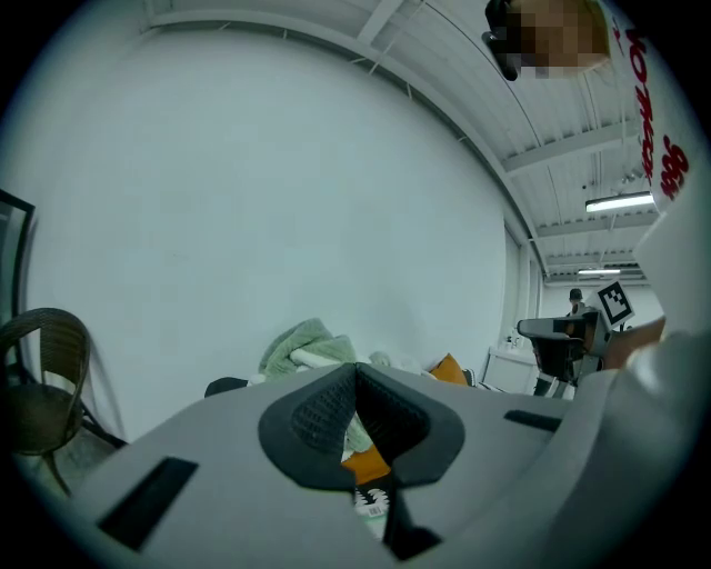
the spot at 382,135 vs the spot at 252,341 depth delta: 0.287 meters
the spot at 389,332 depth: 0.750 meters
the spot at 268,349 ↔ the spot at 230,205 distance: 0.544 meters
